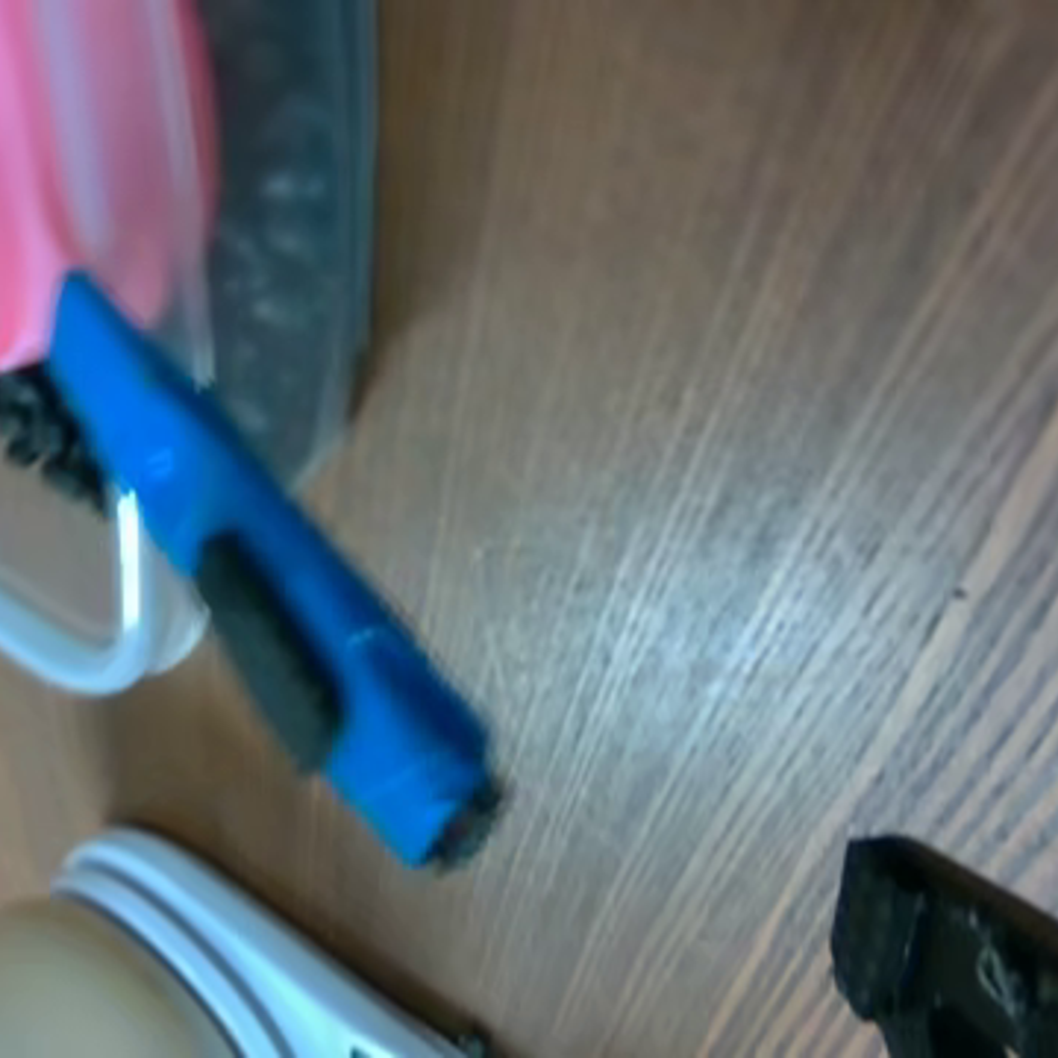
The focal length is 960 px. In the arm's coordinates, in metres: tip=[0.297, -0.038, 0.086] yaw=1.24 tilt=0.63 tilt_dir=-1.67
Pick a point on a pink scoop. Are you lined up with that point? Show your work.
Pink scoop: at (104, 233)
Going straight down, the gripper lands at: (750, 486)
Error right in the picture ≈ -0.068 m
Error up in the picture ≈ 0.047 m
Picture right, in the arm's axes = (cos(yaw), sin(yaw)) = (cos(1.24), sin(1.24)) = (0.325, 0.946)
Picture up, in the arm's axes = (-sin(yaw), cos(yaw)) = (-0.946, 0.325)
Move = error right × picture right + error up × picture up = -0.068 × (0.325, 0.946) + 0.047 × (-0.946, 0.325) = (-0.067, -0.049) m
Target = tip + move = (0.297, -0.038) + (-0.067, -0.049) = (0.230, -0.087) m
Length of the move = √((-0.067)² + (-0.049)²) = 0.083 m
Lined up (within 0.02 m)? 0.083 ≥ 0.02, so no
